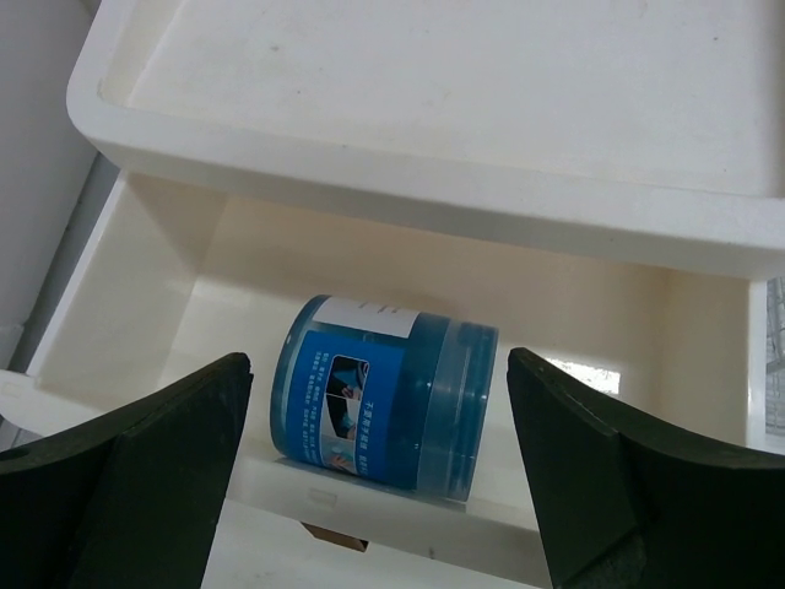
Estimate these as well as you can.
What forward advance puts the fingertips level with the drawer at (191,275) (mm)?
86 mm
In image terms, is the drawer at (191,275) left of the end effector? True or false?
True
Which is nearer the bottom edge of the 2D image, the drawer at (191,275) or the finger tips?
The finger tips
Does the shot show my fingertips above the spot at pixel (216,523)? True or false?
True
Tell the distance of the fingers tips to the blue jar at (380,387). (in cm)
0.9 cm
